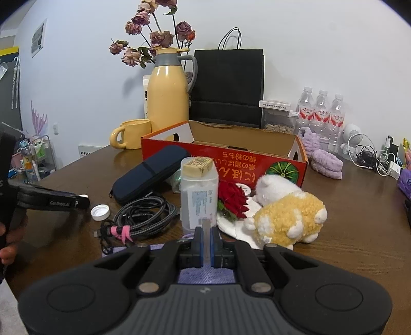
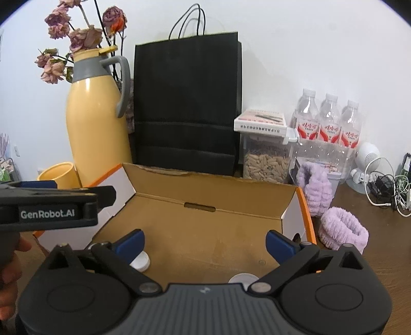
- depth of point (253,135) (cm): 35
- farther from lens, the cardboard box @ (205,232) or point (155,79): point (155,79)
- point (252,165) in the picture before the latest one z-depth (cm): 32
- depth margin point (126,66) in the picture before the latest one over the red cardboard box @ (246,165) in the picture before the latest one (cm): 46
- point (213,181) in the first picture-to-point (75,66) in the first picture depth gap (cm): 68
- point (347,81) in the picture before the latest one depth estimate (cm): 49
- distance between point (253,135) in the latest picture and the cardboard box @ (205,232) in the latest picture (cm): 20
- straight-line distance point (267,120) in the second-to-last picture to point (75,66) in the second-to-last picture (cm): 128
